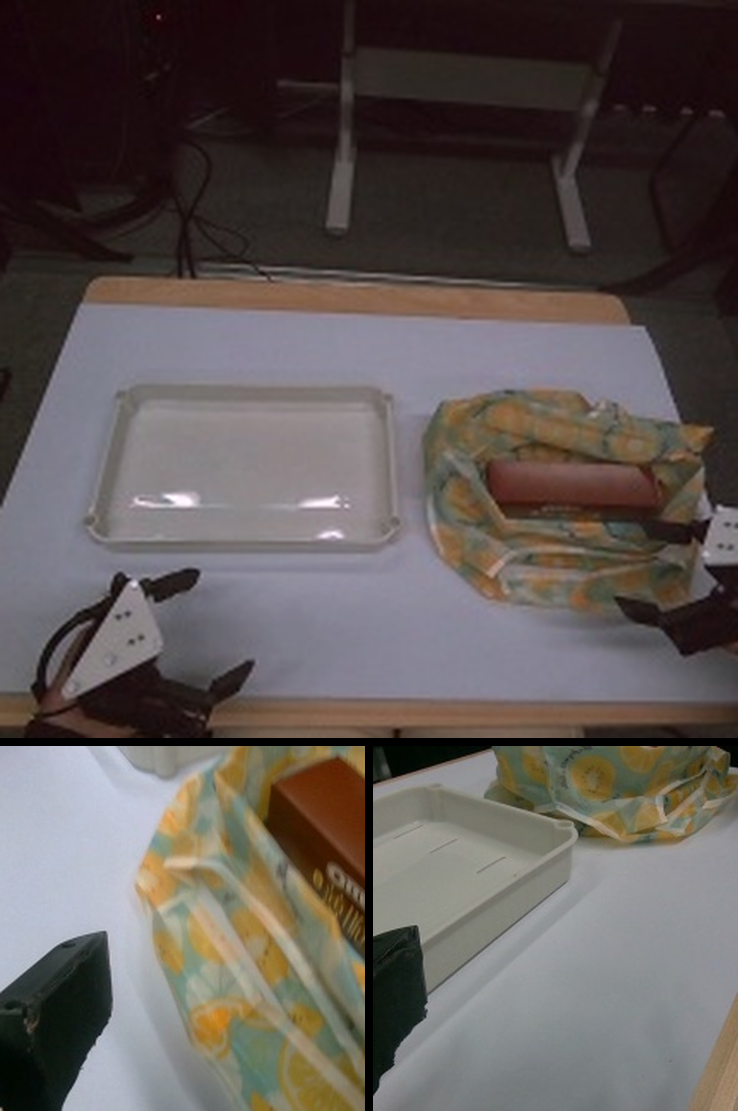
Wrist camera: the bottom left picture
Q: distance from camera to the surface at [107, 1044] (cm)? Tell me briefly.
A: The surface at [107, 1044] has a depth from the camera of 18.8 centimetres.
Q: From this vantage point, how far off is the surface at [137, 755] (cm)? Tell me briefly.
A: The z-distance from the camera to the surface at [137, 755] is 29.2 centimetres.
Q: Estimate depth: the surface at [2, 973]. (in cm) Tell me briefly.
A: From the viewpoint of this photo, the surface at [2, 973] is 21.3 centimetres away.
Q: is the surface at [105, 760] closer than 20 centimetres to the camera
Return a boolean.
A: False
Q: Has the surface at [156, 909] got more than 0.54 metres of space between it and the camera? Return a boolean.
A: False
